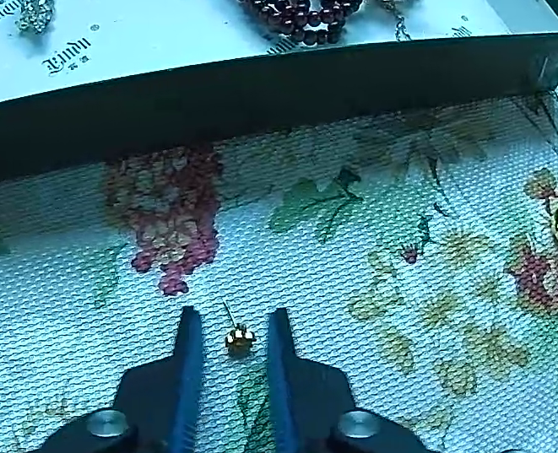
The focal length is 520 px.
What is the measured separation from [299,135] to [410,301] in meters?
0.06

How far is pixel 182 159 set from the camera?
15.2cm

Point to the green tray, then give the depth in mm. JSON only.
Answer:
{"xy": [150, 124], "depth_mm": 137}

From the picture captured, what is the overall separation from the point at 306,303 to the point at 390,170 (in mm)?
52

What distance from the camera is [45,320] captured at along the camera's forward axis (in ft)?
0.41

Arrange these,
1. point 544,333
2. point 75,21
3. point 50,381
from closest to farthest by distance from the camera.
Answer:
point 50,381 < point 544,333 < point 75,21

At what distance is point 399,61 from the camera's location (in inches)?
5.60

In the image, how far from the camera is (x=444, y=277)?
14.7 centimetres

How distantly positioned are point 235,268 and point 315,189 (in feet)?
0.11

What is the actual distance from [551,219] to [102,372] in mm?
148

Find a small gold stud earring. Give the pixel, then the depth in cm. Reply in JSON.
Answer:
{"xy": [237, 337], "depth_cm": 12.8}

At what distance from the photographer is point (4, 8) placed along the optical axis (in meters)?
0.17

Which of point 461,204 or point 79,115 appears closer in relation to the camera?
point 79,115

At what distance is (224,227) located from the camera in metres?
0.14

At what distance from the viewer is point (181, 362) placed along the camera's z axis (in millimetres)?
99

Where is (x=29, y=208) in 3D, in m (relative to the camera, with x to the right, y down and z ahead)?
(-0.072, -0.005, 0.138)

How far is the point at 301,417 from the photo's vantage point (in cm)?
8.6

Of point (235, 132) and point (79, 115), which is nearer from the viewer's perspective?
point (79, 115)

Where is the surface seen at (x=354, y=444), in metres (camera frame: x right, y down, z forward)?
(0.012, 0.034, 0.076)
